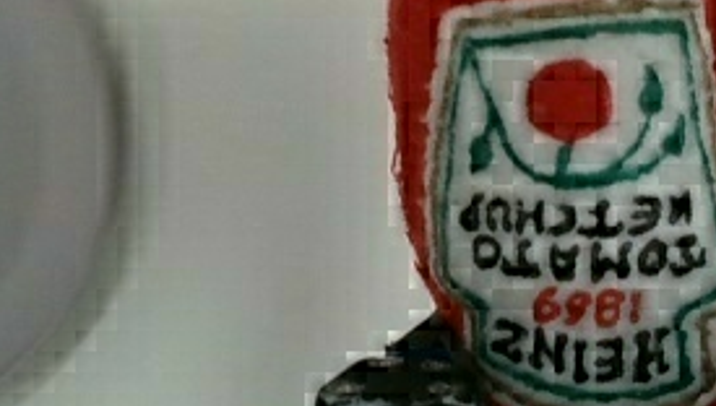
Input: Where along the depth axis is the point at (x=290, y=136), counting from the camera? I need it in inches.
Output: Looks like 11.8 inches.
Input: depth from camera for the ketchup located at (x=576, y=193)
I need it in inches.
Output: Close to 5.3 inches.
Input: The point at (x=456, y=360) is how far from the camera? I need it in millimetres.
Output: Its depth is about 135 millimetres.
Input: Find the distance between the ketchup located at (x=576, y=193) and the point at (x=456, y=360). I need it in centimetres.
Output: Around 3.5 centimetres, point to point.
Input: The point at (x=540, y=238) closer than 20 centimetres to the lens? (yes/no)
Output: Yes.
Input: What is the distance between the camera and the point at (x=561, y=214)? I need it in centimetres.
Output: Roughly 13.5 centimetres from the viewpoint.
